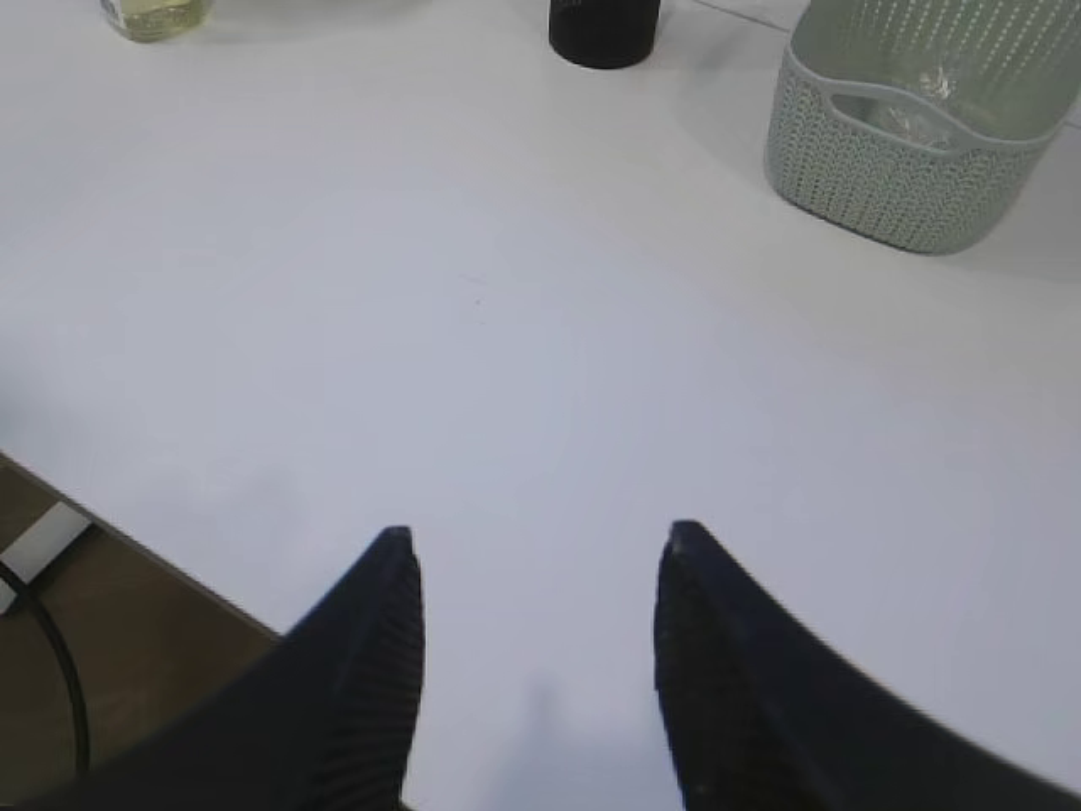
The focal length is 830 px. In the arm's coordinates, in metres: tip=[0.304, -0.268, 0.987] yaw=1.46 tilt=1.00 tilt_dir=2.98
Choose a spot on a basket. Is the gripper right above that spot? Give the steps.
Basket: at (918, 108)
Where the gripper would land: (483, 771)
Gap right in the picture ≈ 0.233 m
Gap up in the picture ≈ 0.325 m
Picture right, in the arm's axes = (cos(yaw), sin(yaw)) = (cos(1.46), sin(1.46)) = (0.111, 0.994)
Picture up, in the arm's axes = (-sin(yaw), cos(yaw)) = (-0.994, 0.111)
Move = gap right · picture right + gap up · picture up = 0.233 · (0.111, 0.994) + 0.325 · (-0.994, 0.111) = (-0.297, 0.268) m
Target = tip + move = (0.304, -0.268) + (-0.297, 0.268) = (0.007, 0.000) m
Distance to move = √((-0.297)² + 0.268²) = 0.400 m
Lined up (within 0.02 m)? 0.400 ≥ 0.02, so no
